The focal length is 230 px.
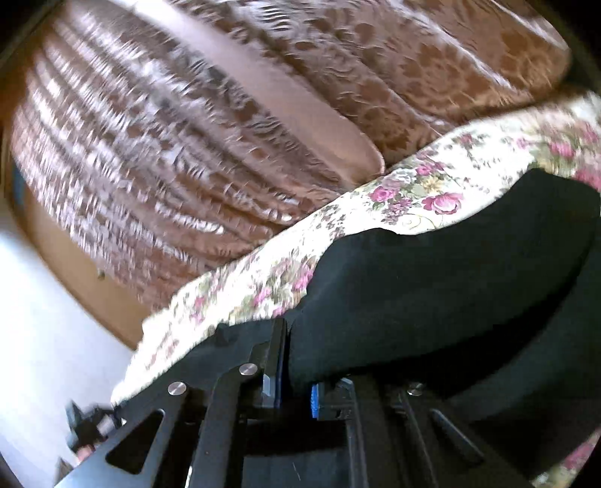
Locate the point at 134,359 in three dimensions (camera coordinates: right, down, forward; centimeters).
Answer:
(-74.4, 45.0, 80.1)

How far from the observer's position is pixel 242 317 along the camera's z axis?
1.341 feet

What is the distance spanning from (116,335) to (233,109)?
1.95 metres

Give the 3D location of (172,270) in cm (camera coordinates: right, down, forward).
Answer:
(-46.6, 3.3, 78.8)

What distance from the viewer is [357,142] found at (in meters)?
0.40

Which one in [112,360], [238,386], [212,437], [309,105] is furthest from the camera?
[112,360]

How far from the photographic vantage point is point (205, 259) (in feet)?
2.52

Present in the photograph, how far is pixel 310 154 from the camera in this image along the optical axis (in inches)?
20.65

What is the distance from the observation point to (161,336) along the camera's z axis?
0.72m

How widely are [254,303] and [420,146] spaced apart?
1.680ft

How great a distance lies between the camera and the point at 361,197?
0.44 m

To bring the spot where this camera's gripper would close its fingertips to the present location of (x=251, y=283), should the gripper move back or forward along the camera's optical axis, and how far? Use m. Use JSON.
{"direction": "forward", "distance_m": 0.364}

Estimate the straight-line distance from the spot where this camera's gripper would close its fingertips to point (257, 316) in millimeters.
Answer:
261

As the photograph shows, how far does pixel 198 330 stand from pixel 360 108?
640mm

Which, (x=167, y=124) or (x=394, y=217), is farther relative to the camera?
(x=167, y=124)

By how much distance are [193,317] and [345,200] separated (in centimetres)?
52.9

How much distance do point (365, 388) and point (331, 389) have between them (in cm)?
1.2

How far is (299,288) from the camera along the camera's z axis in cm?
35.8

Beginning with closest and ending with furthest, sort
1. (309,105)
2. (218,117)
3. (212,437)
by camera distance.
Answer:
(212,437) < (309,105) < (218,117)

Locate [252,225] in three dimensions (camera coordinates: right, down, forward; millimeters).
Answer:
(-124, -104, 644)

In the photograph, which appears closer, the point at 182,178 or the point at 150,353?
the point at 182,178

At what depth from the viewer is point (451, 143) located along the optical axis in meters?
0.35

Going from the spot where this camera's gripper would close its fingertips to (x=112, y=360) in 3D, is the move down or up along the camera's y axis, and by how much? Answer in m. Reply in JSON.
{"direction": "down", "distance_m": 0.775}

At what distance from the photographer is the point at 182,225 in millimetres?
615

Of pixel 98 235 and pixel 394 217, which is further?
pixel 98 235

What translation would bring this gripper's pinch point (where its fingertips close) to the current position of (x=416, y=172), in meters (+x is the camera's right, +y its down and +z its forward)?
(0.222, -0.202, 0.234)

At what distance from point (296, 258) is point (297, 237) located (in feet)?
0.26
